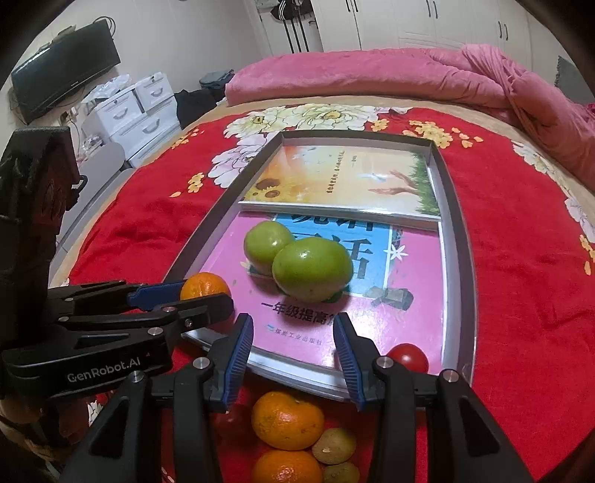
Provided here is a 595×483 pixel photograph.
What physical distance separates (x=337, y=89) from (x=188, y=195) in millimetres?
515

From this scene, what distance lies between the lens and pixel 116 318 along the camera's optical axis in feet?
0.267

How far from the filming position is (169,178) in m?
0.338

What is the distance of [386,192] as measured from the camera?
0.210 m

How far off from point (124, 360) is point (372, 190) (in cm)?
23.5

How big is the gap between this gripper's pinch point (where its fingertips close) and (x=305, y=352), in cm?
3.0

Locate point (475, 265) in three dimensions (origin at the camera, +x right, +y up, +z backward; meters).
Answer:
(0.152, -0.005, -0.149)

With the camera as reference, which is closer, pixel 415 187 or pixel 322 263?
pixel 322 263

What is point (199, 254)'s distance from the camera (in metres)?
0.203

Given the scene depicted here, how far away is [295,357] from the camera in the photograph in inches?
5.62

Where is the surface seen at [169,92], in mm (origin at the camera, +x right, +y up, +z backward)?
(-824, 1094, -1015)

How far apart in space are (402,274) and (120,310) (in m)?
0.216

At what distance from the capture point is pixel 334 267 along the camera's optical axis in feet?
0.439

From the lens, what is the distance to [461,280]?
0.439 feet

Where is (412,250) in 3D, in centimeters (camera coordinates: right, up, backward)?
(10.0, 0.8, -17.5)

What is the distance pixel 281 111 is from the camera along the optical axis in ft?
1.342

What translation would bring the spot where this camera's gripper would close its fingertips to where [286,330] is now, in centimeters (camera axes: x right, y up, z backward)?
(-0.7, -1.4, -2.6)

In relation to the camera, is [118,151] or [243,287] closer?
[243,287]

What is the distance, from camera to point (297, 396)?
0.114m

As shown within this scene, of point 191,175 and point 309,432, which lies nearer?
point 309,432

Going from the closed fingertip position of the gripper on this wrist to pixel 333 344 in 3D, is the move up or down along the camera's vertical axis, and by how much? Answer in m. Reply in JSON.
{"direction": "down", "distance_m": 0.020}

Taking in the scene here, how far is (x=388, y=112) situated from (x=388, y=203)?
0.279 meters

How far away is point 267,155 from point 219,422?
30.1 cm

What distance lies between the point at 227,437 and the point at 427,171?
322 millimetres

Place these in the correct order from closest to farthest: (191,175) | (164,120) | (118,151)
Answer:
(191,175) < (118,151) < (164,120)

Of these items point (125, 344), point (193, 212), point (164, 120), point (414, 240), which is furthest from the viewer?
point (164, 120)

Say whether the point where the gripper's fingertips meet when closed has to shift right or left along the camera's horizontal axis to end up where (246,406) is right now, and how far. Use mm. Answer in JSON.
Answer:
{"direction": "left", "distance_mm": 33}
